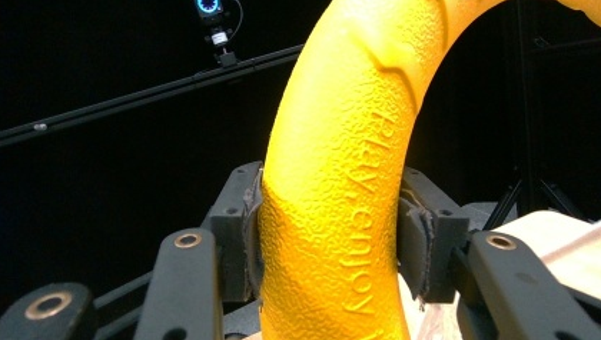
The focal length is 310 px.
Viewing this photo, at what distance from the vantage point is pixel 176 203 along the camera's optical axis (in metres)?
1.032

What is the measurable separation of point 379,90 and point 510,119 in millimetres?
1348

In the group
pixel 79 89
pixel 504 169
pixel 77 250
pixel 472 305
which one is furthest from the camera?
pixel 504 169

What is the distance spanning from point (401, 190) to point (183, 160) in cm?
100.4

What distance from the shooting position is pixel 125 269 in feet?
3.389

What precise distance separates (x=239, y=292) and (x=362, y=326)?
0.105 ft

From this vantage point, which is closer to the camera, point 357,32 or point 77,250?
point 357,32

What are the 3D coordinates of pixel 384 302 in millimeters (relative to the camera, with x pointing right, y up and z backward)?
(21, -34, -79)

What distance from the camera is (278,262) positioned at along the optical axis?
81 mm

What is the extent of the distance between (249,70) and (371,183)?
0.926m

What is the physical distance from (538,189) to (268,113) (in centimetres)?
102.9

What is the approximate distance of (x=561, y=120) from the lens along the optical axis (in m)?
1.043

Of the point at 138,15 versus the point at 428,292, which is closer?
the point at 428,292

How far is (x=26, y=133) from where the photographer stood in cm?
85.1

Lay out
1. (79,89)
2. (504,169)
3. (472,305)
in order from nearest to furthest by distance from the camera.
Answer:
(472,305) < (79,89) < (504,169)

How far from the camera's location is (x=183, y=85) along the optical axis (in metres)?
0.910

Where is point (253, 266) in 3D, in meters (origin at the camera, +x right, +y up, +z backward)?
(-0.012, -0.025, -0.080)

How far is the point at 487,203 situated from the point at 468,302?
1474 mm

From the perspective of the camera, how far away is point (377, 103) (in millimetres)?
75

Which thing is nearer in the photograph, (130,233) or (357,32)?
(357,32)

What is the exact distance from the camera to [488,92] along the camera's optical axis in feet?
3.819

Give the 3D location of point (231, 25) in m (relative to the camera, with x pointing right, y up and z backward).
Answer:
(-0.207, 0.432, -0.919)

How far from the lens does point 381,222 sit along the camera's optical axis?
0.259ft
